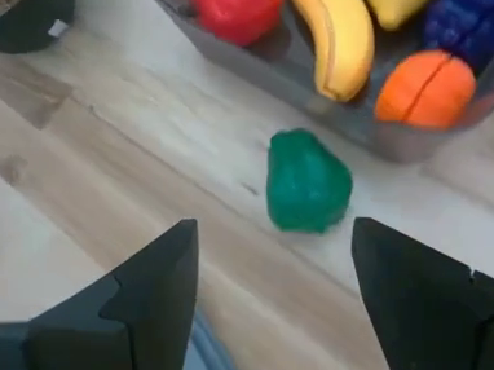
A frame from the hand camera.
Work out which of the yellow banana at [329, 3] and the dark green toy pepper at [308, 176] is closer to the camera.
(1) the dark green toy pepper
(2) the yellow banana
1

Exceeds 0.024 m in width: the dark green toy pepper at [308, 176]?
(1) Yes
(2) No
1

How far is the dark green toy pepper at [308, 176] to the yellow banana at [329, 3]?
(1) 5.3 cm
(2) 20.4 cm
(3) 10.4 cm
3

